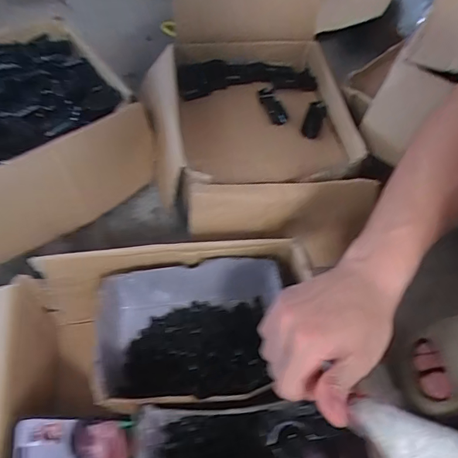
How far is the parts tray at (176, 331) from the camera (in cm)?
48.7
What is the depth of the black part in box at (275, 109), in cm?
72.6
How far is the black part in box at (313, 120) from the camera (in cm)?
70.3
